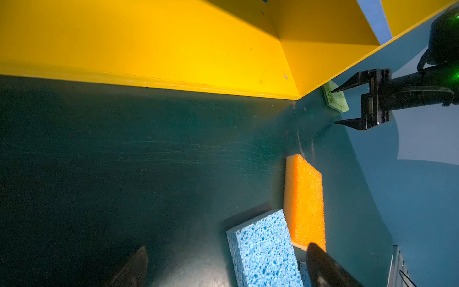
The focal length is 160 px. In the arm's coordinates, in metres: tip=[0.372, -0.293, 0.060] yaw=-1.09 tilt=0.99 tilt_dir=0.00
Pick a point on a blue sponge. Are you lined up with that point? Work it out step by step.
Blue sponge: at (259, 239)
Going straight down, the gripper lands at: (188, 243)
Gap right in the image: about 0.067 m
Gap up in the image: about 0.000 m
Image right, in the arm's axes = (cos(yaw), sin(yaw)) = (cos(-1.09), sin(-1.09)) = (0.462, -0.887)
Image up, in the arm's axes = (-sin(yaw), cos(yaw)) = (0.887, 0.462)
Move = gap right * image right + gap up * image up = 0.067 * (0.462, -0.887) + 0.000 * (0.887, 0.462) = (0.031, -0.059) m
Goal = tip + move = (0.372, -0.293) + (0.031, -0.059) = (0.403, -0.352) m
Length of the move = sqrt(0.031^2 + (-0.059)^2) = 0.067 m
Lined up (within 0.02 m)? 0.067 >= 0.02, so no
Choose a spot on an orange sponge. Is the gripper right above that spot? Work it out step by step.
Orange sponge: at (303, 195)
Going straight down, the gripper lands at: (188, 243)
Gap right in the image: about 0.153 m
Gap up in the image: about 0.047 m
Image right, in the arm's axes = (cos(yaw), sin(yaw)) = (cos(-1.09), sin(-1.09)) = (0.462, -0.887)
Image up, in the arm's axes = (-sin(yaw), cos(yaw)) = (0.887, 0.462)
Move = gap right * image right + gap up * image up = 0.153 * (0.462, -0.887) + 0.047 * (0.887, 0.462) = (0.112, -0.114) m
Goal = tip + move = (0.372, -0.293) + (0.112, -0.114) = (0.484, -0.407) m
Length of the move = sqrt(0.112^2 + (-0.114)^2) = 0.160 m
Lined up (within 0.02 m)? 0.160 >= 0.02, so no
